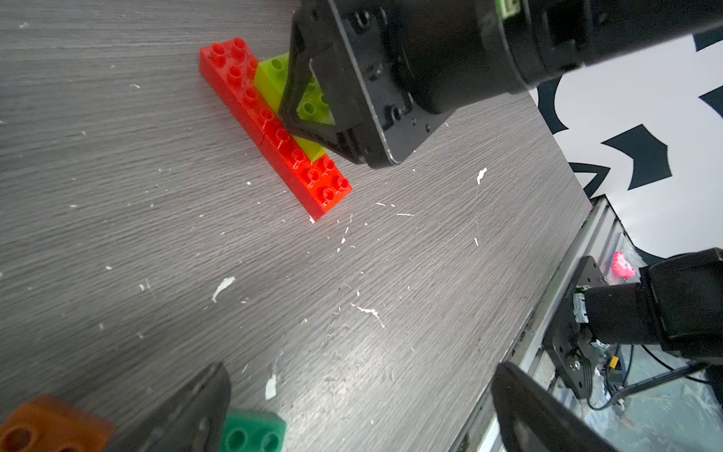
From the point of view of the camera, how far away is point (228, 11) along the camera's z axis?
21.9cm

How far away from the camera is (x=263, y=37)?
23.0 centimetres

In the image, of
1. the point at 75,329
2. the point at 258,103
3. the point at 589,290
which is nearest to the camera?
the point at 75,329

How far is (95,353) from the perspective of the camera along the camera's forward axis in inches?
4.86

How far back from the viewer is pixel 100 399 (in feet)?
0.394

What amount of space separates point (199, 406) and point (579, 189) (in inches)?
25.21

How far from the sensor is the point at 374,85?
0.103 m

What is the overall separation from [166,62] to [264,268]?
14.5cm

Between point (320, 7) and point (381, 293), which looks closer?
point (320, 7)

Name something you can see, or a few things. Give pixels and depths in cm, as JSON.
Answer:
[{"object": "orange brick", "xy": [38, 439], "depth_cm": 9.6}, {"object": "dark green brick", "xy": [253, 439], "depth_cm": 13.0}]

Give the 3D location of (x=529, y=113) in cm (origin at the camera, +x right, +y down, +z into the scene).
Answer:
(30.0, -18.9, 50.1)

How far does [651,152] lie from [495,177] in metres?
0.368

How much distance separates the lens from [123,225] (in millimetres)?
142

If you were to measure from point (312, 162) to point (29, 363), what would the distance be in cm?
16.2

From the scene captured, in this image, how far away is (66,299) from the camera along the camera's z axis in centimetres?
12.3

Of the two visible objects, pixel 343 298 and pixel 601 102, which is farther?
pixel 601 102

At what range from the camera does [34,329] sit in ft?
0.379

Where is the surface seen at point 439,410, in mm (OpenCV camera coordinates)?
(59, 133, 215)
